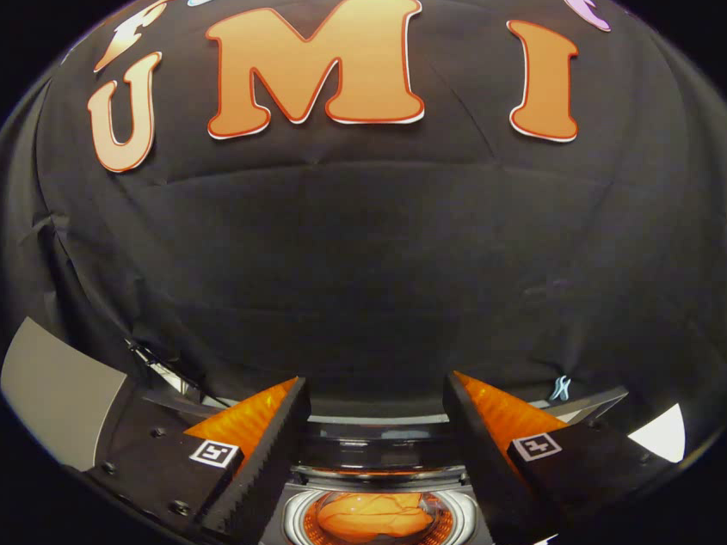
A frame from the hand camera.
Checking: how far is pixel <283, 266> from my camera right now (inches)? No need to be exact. Approximately 22 in
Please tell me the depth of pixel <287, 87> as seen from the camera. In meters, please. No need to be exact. Approximately 0.35 m
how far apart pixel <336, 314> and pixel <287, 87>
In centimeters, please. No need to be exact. Approximately 55 cm
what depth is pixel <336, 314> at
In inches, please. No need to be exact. Approximately 25 in
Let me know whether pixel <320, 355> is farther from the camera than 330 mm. Yes
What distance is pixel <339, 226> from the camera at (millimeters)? Approximately 513 mm
